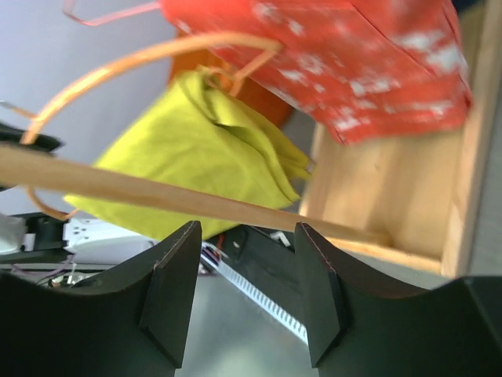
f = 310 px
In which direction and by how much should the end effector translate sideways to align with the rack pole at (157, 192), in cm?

5.4 centimeters to the left

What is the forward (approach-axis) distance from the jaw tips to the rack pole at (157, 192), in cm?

Roughly 3.3 centimeters

